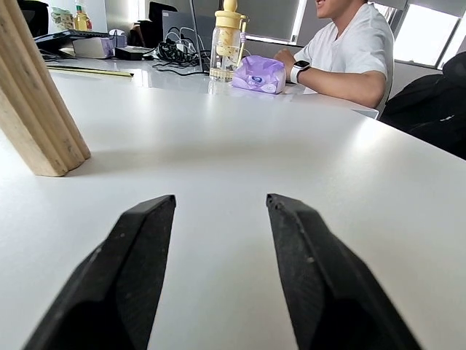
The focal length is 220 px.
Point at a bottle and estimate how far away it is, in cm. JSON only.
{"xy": [225, 37], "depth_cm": 62.2}
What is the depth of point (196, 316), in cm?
10.1
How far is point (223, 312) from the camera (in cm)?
10.5
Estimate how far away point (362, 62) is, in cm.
71.7
